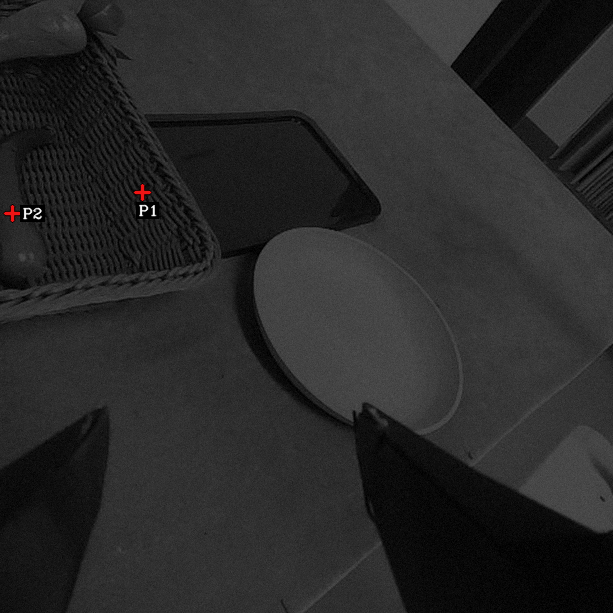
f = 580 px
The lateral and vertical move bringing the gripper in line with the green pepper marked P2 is 13.3 centimeters left and 0.2 centimeters up.
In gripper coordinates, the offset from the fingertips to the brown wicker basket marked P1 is 6.6 centimeters left, 0.4 centimeters up and 30.1 centimeters forward.
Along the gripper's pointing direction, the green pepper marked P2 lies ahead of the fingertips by 23.1 centimeters.
